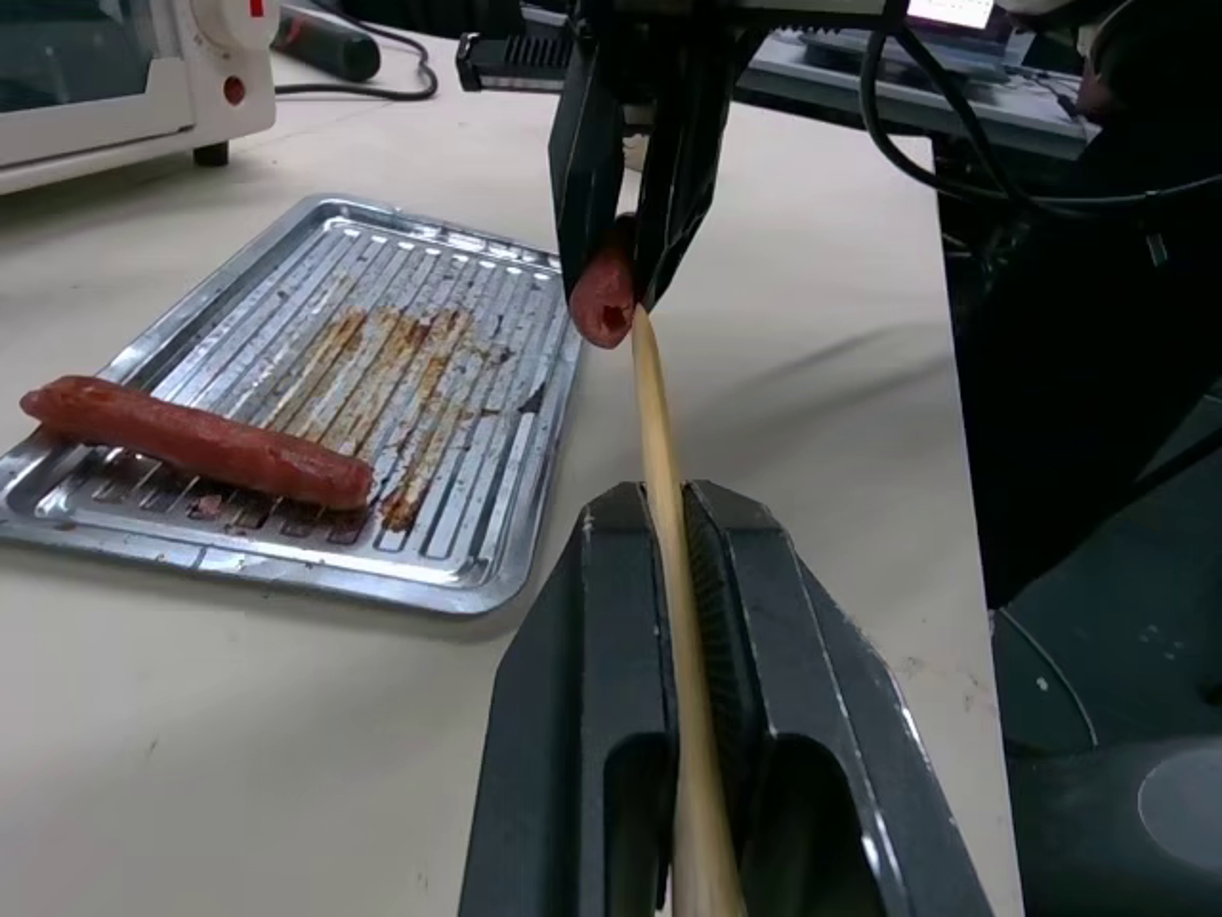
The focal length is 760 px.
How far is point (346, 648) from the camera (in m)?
0.180
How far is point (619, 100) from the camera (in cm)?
18.0
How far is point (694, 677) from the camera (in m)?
0.072
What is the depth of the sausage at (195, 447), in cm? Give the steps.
Physical span ≈ 1.7 cm
Opposite edges: (189, 470), (206, 411)
Span in pixels = sqrt((206 - 189)^2 + (470 - 411)^2) = 61 px
Depth = focal length * physical span / span in pixels = 760 * 1.7 / 61 = 21.2 cm
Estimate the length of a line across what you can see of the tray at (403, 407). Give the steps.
Physical span ≈ 14.2 cm
Opposite edges: (117, 358), (559, 434)
Span in pixels = sqrt((559 - 117)^2 + (434 - 358)^2) = 448 px
